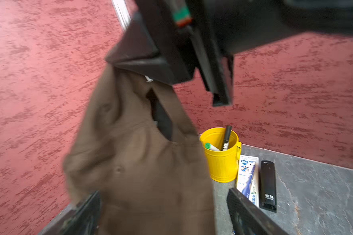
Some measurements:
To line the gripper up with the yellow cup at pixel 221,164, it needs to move 152 mm to the right.
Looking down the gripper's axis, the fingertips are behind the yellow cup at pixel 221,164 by 203 mm.
